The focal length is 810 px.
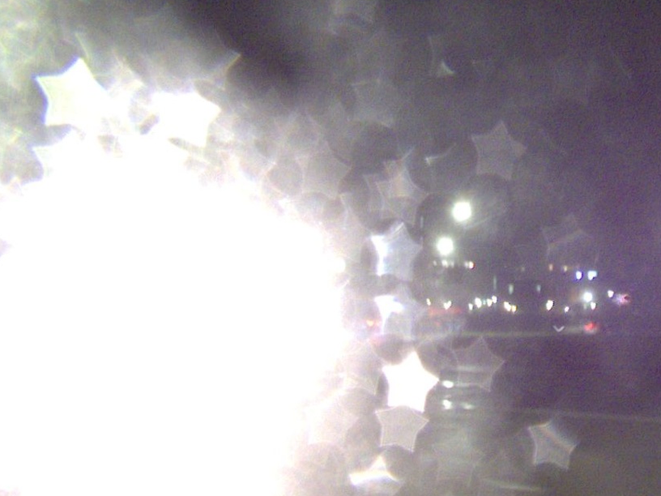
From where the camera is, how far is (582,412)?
10.8m

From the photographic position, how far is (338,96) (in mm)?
2502

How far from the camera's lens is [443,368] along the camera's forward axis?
71.2 ft

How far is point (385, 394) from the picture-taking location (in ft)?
47.1

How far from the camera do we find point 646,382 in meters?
14.6

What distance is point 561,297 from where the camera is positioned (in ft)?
252

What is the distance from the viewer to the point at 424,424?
10429mm

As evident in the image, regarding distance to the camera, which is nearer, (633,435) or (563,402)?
(633,435)

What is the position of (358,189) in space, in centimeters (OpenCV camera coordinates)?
(100, -188, 2683)

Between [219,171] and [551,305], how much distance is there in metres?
56.8

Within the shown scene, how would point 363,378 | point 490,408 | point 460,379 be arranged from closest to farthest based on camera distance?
point 490,408 < point 460,379 < point 363,378

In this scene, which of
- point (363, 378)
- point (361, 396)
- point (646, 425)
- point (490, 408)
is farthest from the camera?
point (363, 378)

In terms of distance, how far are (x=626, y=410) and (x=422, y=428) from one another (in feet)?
10.2

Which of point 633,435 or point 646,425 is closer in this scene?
point 633,435

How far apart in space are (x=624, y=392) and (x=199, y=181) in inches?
649

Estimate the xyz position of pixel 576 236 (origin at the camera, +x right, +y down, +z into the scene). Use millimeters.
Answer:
(24058, -1161, 76452)

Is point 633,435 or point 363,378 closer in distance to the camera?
point 633,435

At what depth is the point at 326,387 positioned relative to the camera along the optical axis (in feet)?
54.1

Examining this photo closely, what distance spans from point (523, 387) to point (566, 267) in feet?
214

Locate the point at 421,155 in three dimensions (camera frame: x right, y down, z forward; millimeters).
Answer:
(3132, -3016, 27017)

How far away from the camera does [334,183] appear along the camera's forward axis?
26.6 metres

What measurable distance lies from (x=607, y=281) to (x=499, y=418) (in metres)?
69.4

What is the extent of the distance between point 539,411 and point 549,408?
625 millimetres
